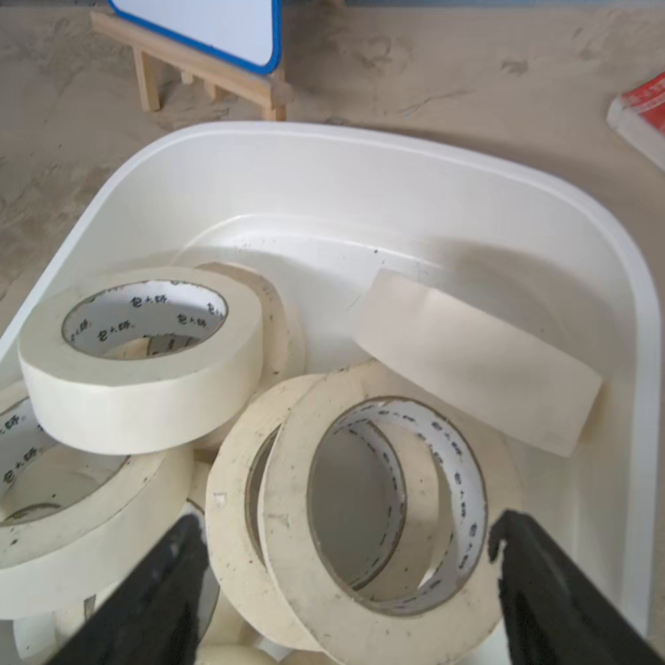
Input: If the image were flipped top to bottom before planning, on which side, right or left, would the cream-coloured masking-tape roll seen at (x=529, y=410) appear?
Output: right
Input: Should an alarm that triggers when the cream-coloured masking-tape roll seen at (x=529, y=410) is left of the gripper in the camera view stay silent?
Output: yes
